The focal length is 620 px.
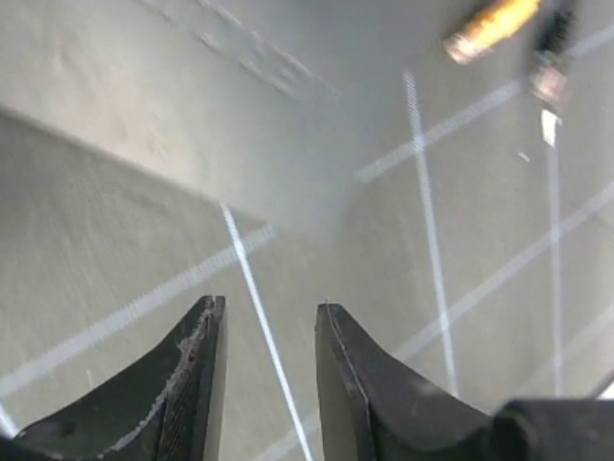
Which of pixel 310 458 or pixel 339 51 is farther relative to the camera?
pixel 310 458

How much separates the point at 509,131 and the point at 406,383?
27.1 centimetres

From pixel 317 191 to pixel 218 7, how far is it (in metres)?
0.076

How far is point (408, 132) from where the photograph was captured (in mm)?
289

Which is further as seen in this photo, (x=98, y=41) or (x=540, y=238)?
(x=540, y=238)

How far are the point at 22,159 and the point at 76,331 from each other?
64 millimetres

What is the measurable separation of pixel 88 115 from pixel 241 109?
0.050m

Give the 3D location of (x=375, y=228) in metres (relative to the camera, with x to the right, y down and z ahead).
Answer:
(0.032, -0.001, 0.294)

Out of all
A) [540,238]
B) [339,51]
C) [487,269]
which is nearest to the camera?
[339,51]

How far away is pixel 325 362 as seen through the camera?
0.376ft

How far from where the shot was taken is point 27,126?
0.614ft

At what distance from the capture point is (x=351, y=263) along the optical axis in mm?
290

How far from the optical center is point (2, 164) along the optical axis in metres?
0.186

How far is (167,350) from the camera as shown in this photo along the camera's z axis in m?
0.106

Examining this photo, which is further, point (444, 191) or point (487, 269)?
point (487, 269)

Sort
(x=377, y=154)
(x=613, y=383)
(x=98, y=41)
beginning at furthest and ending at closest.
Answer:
1. (x=613, y=383)
2. (x=377, y=154)
3. (x=98, y=41)

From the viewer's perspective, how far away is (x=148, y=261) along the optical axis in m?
0.226

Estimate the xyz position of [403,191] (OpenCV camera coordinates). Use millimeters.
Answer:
(46, -19, 298)

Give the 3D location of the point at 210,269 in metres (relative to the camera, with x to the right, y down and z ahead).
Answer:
(-0.038, 0.016, 0.243)

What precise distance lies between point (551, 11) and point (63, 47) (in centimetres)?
26.3

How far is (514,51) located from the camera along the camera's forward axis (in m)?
0.319

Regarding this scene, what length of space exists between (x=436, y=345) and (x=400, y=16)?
19.1 centimetres

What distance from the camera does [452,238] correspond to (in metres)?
0.332
